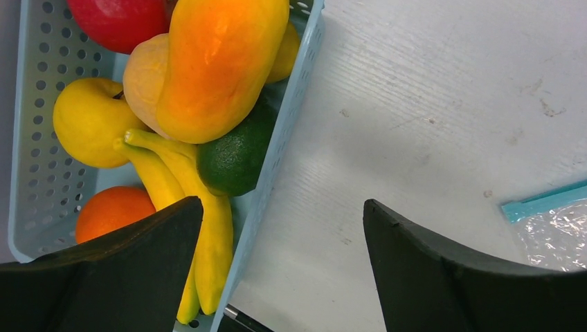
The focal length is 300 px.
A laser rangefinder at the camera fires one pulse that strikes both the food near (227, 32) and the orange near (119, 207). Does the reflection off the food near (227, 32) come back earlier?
yes
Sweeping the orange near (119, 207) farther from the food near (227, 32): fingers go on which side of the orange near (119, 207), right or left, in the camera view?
right
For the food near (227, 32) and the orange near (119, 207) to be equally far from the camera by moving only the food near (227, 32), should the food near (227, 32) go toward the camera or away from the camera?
away from the camera
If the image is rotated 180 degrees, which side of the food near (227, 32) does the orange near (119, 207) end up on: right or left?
right
